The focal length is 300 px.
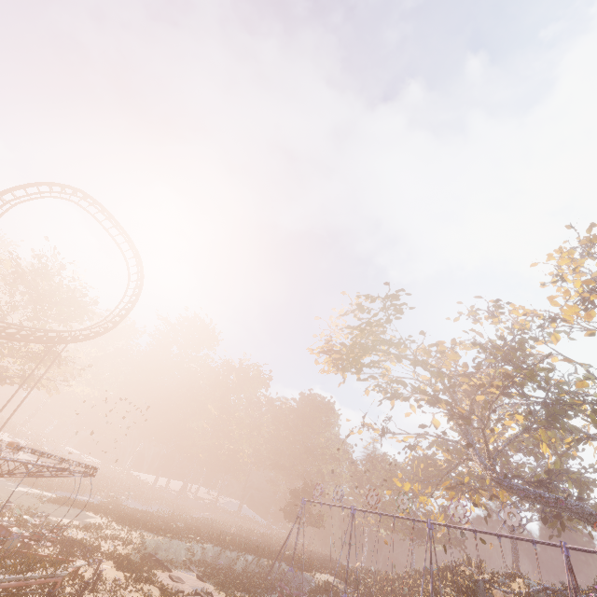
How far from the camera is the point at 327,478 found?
6066 cm

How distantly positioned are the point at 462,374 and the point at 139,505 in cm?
5192

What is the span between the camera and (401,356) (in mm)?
30422

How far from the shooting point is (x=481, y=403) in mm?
48156

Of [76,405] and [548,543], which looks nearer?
[548,543]

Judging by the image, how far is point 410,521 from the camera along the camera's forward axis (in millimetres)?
47750

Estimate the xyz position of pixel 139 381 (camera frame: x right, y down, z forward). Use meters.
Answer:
(-34.63, 18.18, 65.00)

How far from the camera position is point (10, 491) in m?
25.6

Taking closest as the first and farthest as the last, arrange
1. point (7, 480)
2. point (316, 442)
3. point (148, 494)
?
point (7, 480) < point (148, 494) < point (316, 442)

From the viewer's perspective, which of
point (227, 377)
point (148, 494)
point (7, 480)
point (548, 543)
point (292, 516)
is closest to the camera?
point (548, 543)

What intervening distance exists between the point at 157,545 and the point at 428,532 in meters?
20.1

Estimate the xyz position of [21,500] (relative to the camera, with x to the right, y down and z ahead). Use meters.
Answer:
(-22.02, 16.08, 23.77)

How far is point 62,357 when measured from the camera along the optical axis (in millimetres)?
33938

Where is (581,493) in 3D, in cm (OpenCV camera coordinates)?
(2349, 1621, 2477)

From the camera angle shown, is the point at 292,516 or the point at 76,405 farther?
the point at 76,405

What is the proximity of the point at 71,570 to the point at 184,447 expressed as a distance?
62.9 metres

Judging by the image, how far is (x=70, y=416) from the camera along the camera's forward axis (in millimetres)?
79125

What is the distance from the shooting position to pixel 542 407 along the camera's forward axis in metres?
26.0

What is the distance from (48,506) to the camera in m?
24.7

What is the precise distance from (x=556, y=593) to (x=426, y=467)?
112 ft

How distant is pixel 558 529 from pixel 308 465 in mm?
43658

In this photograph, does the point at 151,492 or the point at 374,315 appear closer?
the point at 374,315

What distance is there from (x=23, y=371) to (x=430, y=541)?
3794 centimetres
